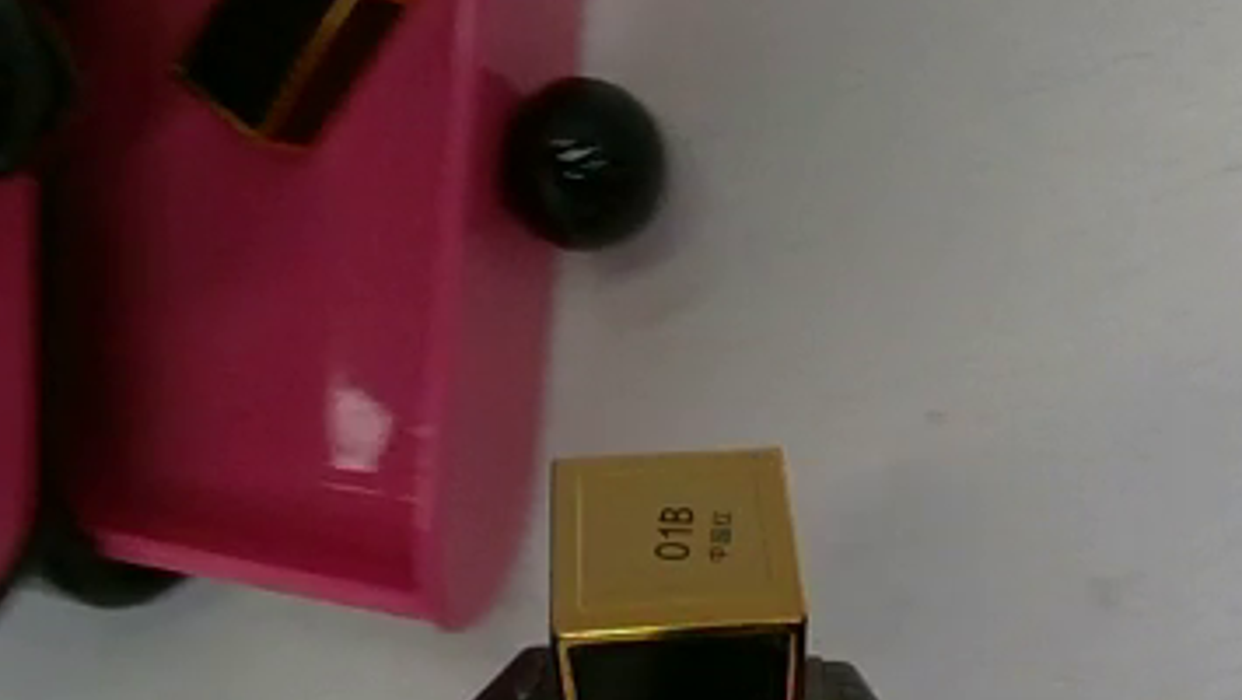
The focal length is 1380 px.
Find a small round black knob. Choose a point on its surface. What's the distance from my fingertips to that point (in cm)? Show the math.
Where the fingertips would meet: at (693, 689), depth ≈ 14.9 cm
Small round black knob: at (586, 162), depth ≈ 23.9 cm
Ahead = object depth - fingertip depth = 23.9 - 14.9 = 9.0 cm
Right of the fingertips ≈ -2.2 cm
Down from the fingertips ≈ -8.2 cm
Straight-line distance = √(ahead² + right² + down²) = √(9.0² + (-2.2)² + (-8.2)²) = 12.4 cm
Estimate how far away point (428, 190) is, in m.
0.27
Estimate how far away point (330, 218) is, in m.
0.28
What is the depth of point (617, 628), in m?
0.12
